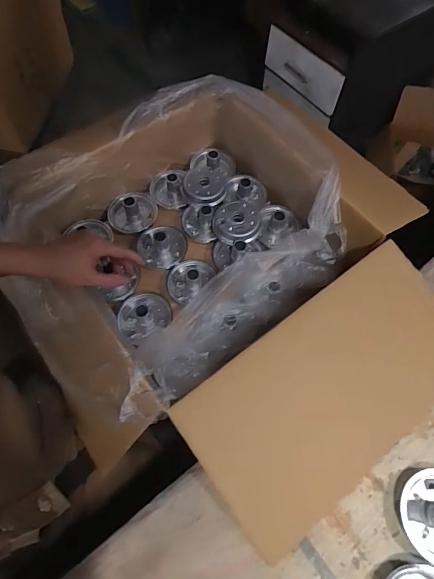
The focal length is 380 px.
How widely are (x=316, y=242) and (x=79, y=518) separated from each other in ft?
1.833

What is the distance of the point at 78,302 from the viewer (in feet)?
1.734

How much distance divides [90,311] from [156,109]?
1.239 feet

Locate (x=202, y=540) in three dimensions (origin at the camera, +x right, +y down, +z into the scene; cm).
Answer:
(-1.7, 29.3, 45.5)

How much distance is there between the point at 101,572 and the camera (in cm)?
44.1

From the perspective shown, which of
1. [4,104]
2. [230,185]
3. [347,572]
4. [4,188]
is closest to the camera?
[347,572]

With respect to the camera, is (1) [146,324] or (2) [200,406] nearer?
(2) [200,406]

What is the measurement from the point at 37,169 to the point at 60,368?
32.3cm

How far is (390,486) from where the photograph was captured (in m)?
0.475

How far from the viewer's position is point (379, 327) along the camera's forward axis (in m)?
0.512

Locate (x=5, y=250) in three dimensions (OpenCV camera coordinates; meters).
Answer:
(-0.281, -0.052, 0.503)

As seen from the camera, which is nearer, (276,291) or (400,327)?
(400,327)

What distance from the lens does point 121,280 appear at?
54.7 centimetres

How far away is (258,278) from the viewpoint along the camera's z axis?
63.6 cm

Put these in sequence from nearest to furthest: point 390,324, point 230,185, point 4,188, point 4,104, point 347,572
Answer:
point 347,572 < point 390,324 < point 4,188 < point 230,185 < point 4,104

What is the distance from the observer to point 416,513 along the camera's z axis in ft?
1.495

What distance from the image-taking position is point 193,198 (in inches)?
28.49

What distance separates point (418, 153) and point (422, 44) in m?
0.383

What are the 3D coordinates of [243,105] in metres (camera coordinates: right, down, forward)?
(0.049, -0.339, 0.681)

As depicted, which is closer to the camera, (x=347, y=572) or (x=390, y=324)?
(x=347, y=572)

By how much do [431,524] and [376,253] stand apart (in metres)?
0.340

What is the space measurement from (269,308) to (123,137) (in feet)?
1.250

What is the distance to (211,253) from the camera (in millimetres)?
736
